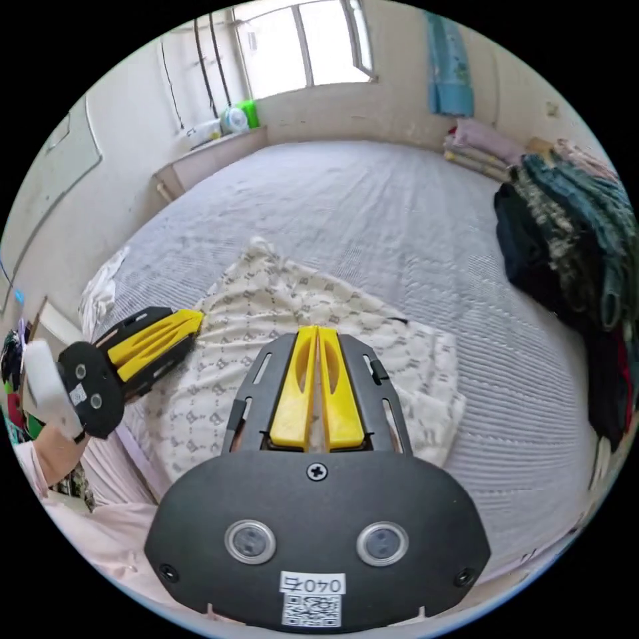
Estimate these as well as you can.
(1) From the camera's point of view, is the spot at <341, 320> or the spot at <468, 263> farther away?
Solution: spot at <468, 263>
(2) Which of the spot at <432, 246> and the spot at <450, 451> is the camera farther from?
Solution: spot at <432, 246>
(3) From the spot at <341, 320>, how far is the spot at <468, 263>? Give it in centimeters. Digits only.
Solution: 27.3
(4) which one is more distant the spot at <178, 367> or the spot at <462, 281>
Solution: spot at <462, 281>
